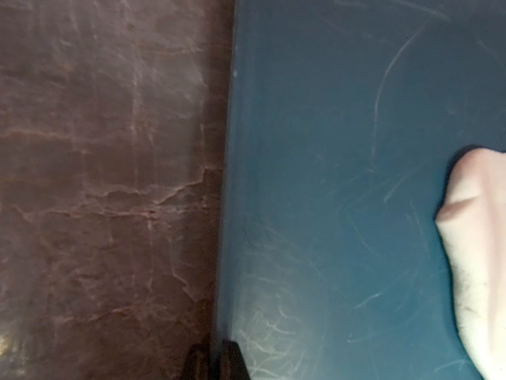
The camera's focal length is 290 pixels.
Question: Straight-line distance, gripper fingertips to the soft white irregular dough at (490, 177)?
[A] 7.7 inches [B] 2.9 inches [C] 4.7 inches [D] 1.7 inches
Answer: C

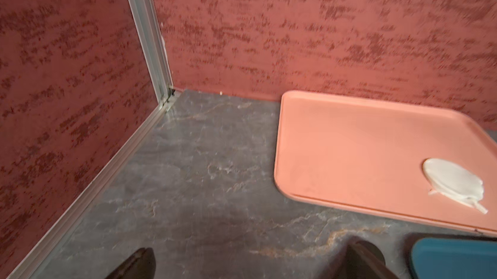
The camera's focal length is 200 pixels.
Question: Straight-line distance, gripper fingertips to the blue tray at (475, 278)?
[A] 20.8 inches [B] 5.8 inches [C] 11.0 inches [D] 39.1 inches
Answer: C

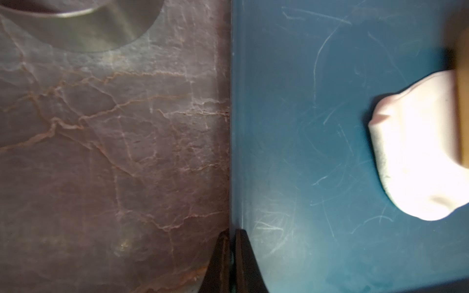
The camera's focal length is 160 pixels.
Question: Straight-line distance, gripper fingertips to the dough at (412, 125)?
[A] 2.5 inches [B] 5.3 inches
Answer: B

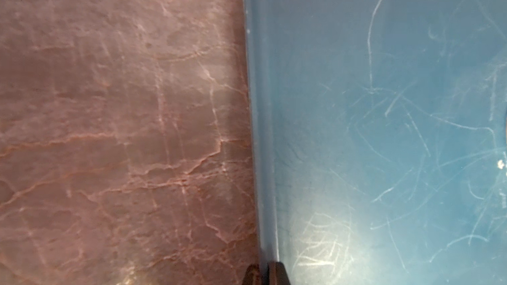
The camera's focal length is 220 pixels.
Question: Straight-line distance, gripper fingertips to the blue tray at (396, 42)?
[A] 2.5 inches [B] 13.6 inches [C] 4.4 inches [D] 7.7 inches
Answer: C

